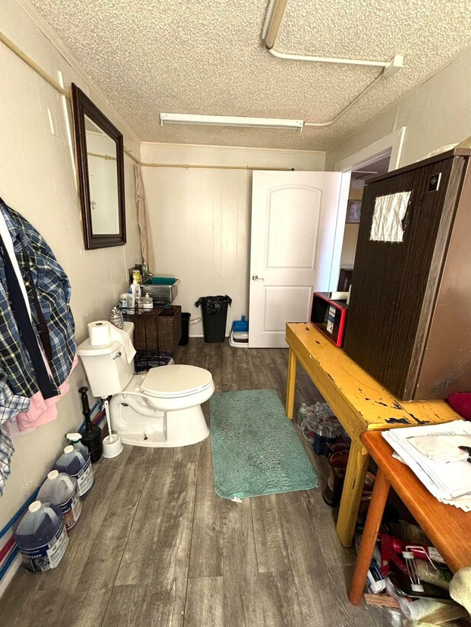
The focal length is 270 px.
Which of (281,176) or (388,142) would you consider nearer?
(388,142)

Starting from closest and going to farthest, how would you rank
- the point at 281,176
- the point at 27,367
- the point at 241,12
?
the point at 27,367, the point at 241,12, the point at 281,176

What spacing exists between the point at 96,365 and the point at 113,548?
88cm

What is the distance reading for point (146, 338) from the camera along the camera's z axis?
2331 mm

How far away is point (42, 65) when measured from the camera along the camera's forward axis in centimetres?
135

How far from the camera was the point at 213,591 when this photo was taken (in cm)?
107

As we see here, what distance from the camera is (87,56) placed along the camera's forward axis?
1.57m

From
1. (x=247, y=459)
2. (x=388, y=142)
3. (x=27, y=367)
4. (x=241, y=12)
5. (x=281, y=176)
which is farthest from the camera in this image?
(x=281, y=176)

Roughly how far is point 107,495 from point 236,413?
0.99 meters

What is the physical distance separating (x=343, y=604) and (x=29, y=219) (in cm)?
208

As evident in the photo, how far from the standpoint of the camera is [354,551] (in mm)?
1212

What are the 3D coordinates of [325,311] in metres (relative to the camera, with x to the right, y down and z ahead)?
(0.59, -0.01, 1.78)

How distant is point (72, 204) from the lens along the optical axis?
1.62 metres

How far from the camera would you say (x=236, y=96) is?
6.50 feet

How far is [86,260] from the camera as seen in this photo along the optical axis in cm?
182

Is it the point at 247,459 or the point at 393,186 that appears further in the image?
the point at 247,459

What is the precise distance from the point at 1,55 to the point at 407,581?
2.51 m

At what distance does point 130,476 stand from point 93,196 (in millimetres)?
1791

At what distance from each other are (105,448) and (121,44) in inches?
89.8

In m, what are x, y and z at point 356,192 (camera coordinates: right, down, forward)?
(2.05, -2.06, 4.62)

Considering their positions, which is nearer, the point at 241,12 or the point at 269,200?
the point at 241,12

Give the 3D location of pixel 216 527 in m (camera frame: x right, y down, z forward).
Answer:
(-0.09, 1.03, 1.31)

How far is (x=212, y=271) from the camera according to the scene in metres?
3.50
